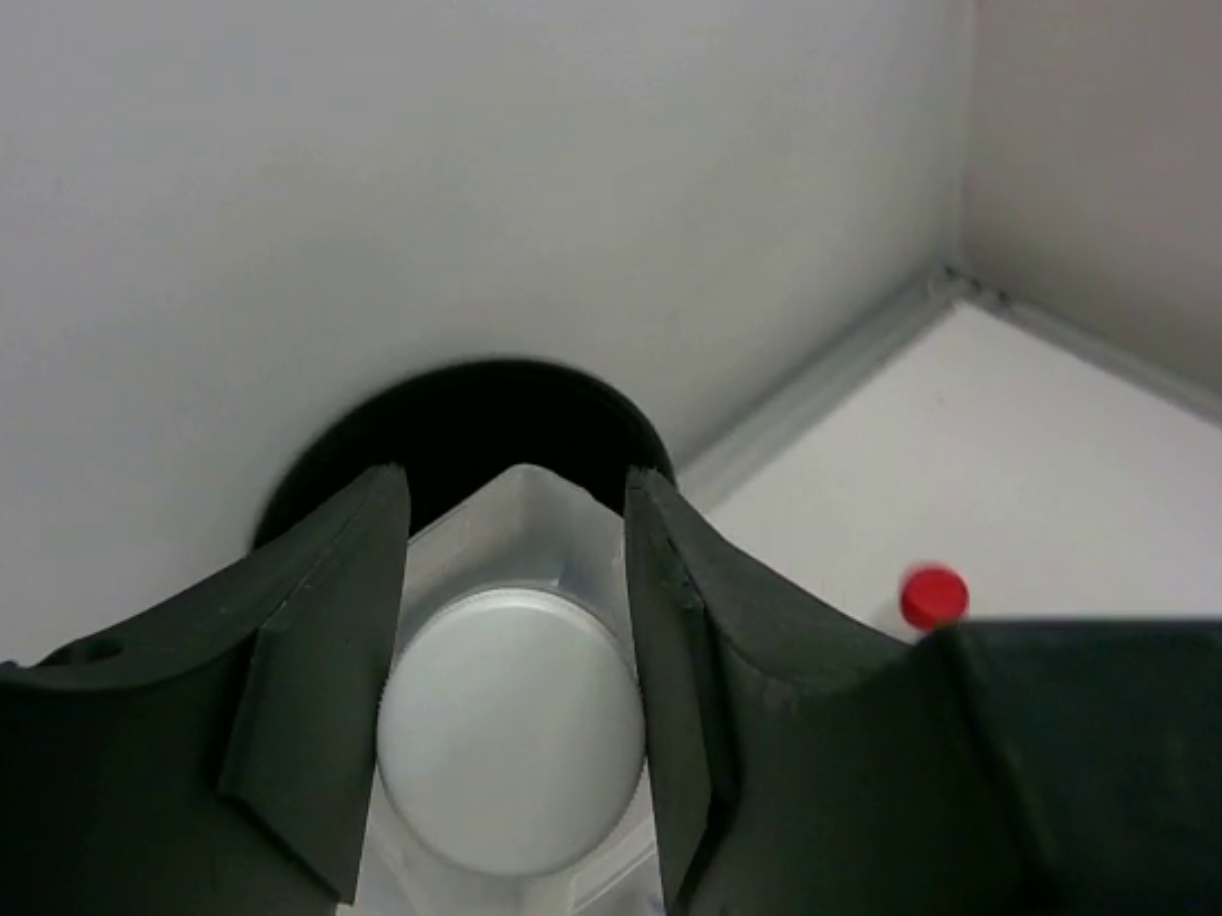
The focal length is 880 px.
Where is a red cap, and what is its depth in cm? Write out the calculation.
Position in the image: (934, 593)
Edge pixels: (901, 598), (968, 598)
Size in pixels = 968 - 901 = 67 px
Actual size ~ 3.1 cm
Distance = focal length * actual size / size in pixels = 880 * 3.1 / 67 = 40.7 cm
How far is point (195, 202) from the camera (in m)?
0.453
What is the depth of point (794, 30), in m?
0.644
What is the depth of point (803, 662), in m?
0.067
